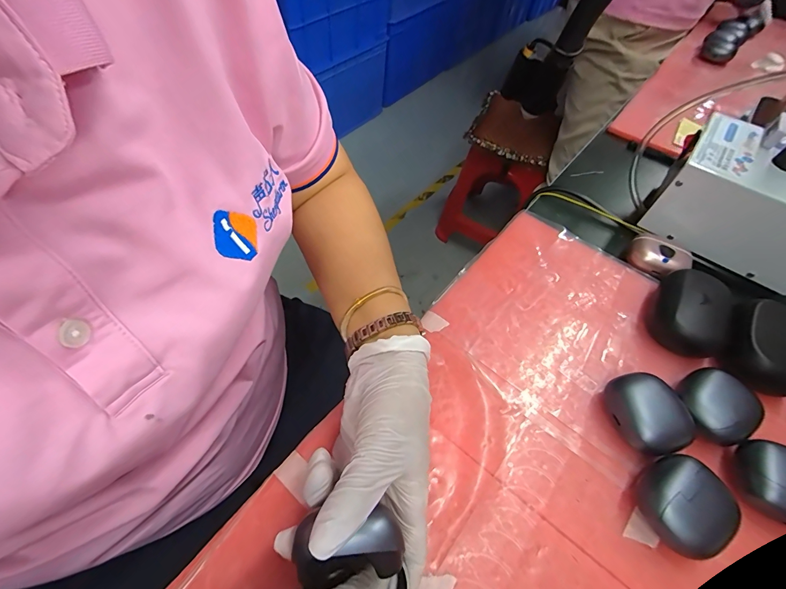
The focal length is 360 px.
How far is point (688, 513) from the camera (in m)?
0.219
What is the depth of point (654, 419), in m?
0.258
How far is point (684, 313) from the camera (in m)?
0.308
